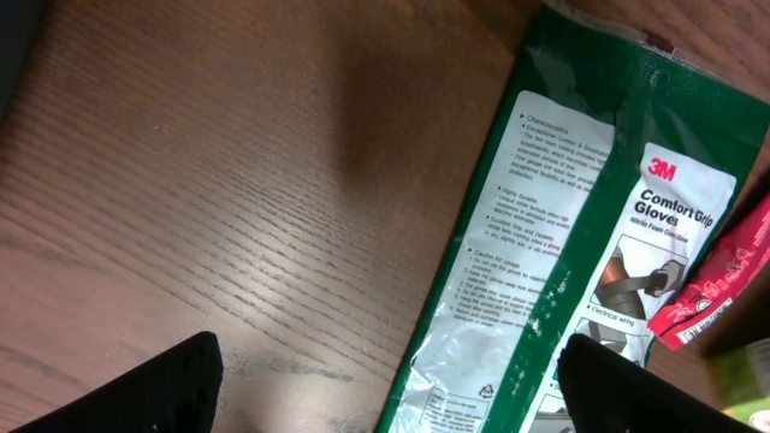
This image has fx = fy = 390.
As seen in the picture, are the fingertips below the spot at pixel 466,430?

no

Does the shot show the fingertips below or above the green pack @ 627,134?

below

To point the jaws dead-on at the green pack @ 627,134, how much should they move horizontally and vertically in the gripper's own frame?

11.7 centimeters to the right, 2.5 centimeters up

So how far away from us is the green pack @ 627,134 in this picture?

18.8 centimeters

